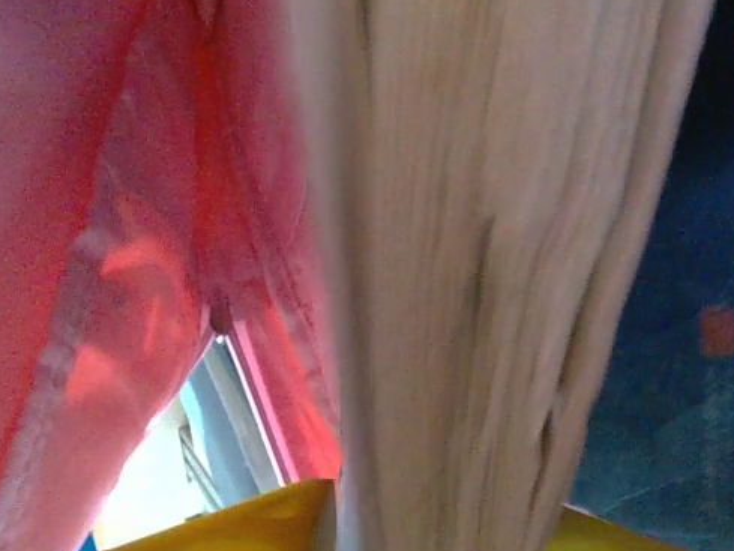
Please report the distance between the lens and the surface at (517, 398).
A. 2 cm
B. 6 cm
C. 1 cm
D. 3 cm
=> B.
Please report the distance between the lens and the surface at (442, 361).
A. 1 cm
B. 3 cm
C. 6 cm
=> C.
Please report the distance between the lens and the surface at (368, 308).
A. 15 cm
B. 10 cm
C. 6 cm
D. 4 cm
=> C.
